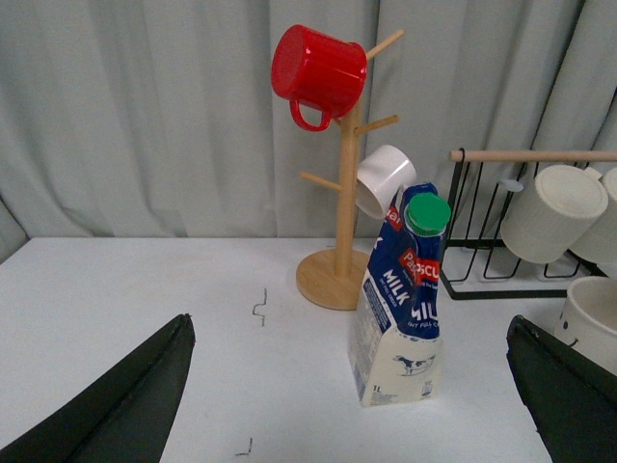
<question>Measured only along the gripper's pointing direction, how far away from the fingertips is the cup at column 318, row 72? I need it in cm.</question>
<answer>29.4 centimetres</answer>
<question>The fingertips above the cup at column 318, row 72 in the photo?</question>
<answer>no</answer>
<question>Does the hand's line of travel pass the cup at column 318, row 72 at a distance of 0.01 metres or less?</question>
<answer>no</answer>
